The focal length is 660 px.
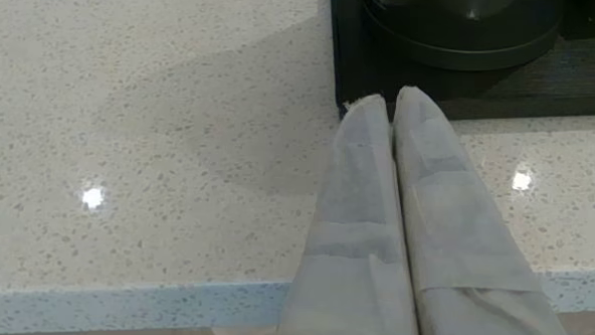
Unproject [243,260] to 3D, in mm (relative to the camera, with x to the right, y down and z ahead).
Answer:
(-27, 47, 339)

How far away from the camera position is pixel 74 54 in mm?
471

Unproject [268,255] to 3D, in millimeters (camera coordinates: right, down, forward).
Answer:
(-14, 45, 339)

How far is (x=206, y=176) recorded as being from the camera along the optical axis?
1.254 feet

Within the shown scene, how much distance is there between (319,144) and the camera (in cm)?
39.2

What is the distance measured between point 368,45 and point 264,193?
0.133 metres

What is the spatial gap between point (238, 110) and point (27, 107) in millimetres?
139

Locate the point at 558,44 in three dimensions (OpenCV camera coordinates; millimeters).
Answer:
(175, -82, 428)

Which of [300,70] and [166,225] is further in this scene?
[300,70]

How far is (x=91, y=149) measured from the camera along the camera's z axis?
1.321ft

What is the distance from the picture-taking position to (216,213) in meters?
0.362

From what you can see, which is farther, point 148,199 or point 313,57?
point 313,57

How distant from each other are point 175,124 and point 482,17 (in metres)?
0.198

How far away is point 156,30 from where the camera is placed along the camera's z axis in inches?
19.09

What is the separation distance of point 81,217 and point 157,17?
0.193 meters

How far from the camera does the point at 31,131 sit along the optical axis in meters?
0.417

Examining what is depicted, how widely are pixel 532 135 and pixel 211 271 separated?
203 mm

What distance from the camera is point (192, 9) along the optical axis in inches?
19.74

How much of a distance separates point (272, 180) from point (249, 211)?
0.026m

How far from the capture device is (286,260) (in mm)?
336
